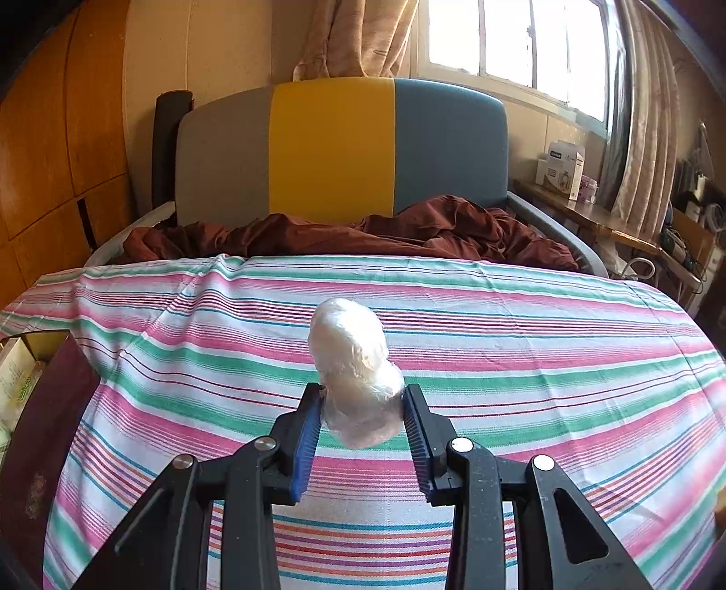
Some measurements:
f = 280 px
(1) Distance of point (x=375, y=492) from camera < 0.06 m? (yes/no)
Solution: no
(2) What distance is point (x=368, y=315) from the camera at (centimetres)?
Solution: 12.0 cm
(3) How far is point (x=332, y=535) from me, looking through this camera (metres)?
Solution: 0.103 m
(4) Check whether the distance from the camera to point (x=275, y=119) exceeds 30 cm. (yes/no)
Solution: yes
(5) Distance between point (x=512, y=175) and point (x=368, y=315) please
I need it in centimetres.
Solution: 123.1 cm
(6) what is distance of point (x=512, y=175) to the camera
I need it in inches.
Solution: 38.1 in
